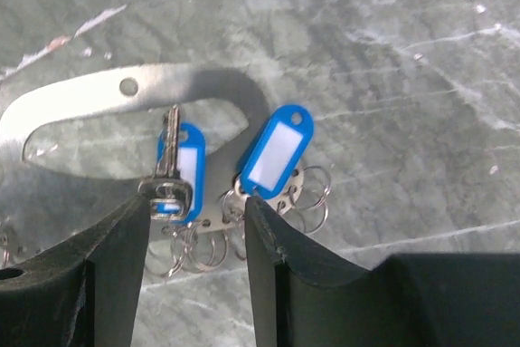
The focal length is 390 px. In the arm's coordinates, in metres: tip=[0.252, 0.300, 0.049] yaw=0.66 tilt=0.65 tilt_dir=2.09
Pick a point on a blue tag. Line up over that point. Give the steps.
Blue tag: pixel (288, 129)
Spot straight below the gripper: (192, 177)
Error right in the picture ≈ 0.045 m
Error up in the picture ≈ 0.022 m
Picture right, in the arm's axes = (cos(yaw), sin(yaw)) = (cos(0.66), sin(0.66)) = (0.790, 0.613)
Picture up, in the arm's axes = (-sin(yaw), cos(yaw)) = (-0.613, 0.790)
Move = error right * picture right + error up * picture up = 0.045 * (0.790, 0.613) + 0.022 * (-0.613, 0.790) = (0.022, 0.045) m
Target = tip + move = (0.252, 0.300) + (0.022, 0.045) = (0.274, 0.345) m
Length of the move = sqrt(0.022^2 + 0.045^2) = 0.050 m
Already lined up (within 0.02 m)? 0.050 >= 0.02, so no
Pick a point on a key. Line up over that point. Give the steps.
Key: pixel (169, 191)
Spot straight below the gripper: (192, 177)
Error right in the picture ≈ -0.011 m
Error up in the picture ≈ -0.005 m
Picture right, in the arm's axes = (cos(yaw), sin(yaw)) = (cos(0.66), sin(0.66)) = (0.790, 0.613)
Picture up, in the arm's axes = (-sin(yaw), cos(yaw)) = (-0.613, 0.790)
Move = error right * picture right + error up * picture up = -0.011 * (0.790, 0.613) + (-0.005) * (-0.613, 0.790) = (-0.006, -0.011) m
Target = tip + move = (0.252, 0.300) + (-0.006, -0.011) = (0.246, 0.289) m
Length of the move = sqrt((-0.006)^2 + (-0.011)^2) = 0.013 m
Already lined up (within 0.02 m)? 0.013 < 0.02, so yes
